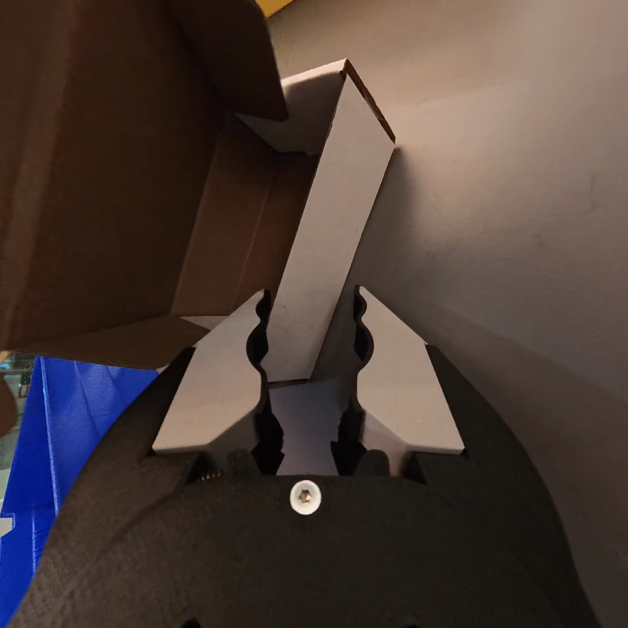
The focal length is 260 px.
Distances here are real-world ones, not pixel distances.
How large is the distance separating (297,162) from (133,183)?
0.379ft

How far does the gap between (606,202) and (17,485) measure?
540 mm

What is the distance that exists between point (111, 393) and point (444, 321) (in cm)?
28.5

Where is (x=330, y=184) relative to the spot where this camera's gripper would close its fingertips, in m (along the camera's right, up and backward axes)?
(0.008, 0.044, 0.033)

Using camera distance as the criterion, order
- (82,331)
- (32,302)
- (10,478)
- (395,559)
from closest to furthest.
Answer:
1. (395,559)
2. (32,302)
3. (82,331)
4. (10,478)

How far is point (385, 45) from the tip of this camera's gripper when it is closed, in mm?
163

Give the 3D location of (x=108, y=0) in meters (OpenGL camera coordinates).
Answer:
(-0.064, 0.097, -0.082)

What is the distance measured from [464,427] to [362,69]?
0.222 m

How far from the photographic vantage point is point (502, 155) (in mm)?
117

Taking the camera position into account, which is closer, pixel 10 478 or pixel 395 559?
pixel 395 559

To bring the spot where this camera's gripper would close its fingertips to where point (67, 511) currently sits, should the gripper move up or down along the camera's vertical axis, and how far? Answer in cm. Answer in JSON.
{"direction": "down", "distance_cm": 5.3}

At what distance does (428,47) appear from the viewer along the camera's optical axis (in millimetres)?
147

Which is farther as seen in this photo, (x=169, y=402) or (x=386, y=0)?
(x=386, y=0)

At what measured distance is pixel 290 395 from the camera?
0.179m

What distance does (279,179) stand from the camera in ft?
0.659

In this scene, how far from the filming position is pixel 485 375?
110mm

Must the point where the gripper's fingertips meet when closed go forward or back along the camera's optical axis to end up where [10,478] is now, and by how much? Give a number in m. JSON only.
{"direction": "forward", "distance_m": 0.142}

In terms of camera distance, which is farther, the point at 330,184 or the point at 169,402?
the point at 330,184

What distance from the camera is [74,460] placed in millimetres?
162

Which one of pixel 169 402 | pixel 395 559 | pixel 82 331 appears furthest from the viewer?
pixel 82 331

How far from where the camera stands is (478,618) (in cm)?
3.7

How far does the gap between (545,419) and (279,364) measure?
0.368 ft

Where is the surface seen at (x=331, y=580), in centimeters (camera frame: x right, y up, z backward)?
(0.3, -4.1, -4.1)

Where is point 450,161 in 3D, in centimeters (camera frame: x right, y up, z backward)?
(6.8, 7.6, -13.1)

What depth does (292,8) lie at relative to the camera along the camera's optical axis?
0.239m

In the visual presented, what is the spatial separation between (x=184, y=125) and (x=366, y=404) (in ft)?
0.492

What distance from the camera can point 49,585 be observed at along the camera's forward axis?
4.3 centimetres
